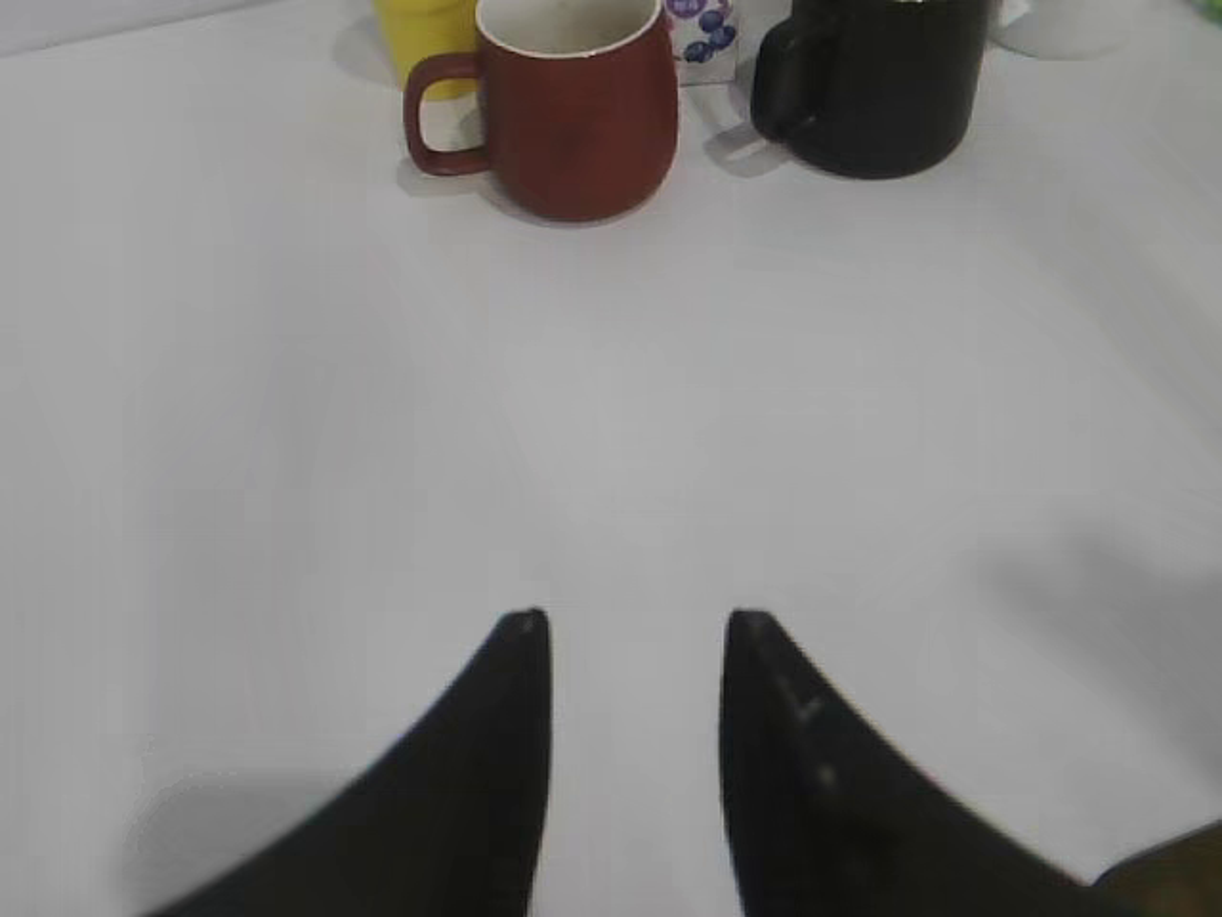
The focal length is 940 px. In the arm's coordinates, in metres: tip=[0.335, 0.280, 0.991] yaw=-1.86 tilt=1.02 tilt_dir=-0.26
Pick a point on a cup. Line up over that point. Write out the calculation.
Cup: at (575, 75)
Going straight down, the gripper lands: below the image
Offset right in the image ≈ -0.022 m
Offset up in the image ≈ 0.280 m
Image right, in the arm's axes = (cos(yaw), sin(yaw)) = (cos(-1.86), sin(-1.86)) = (-0.285, -0.958)
Image up, in the arm's axes = (-sin(yaw), cos(yaw)) = (0.958, -0.285)
Move = offset right × image right + offset up × image up = -0.022 × (-0.285, -0.958) + 0.280 × (0.958, -0.285) = (0.275, -0.059) m
Goal = tip + move = (0.335, 0.280) + (0.275, -0.059) = (0.610, 0.221) m
Length of the move = √(0.275² + (-0.059)²) = 0.281 m
Lined up to begin with (within 0.02 m)? 0.281 ≥ 0.02, so no
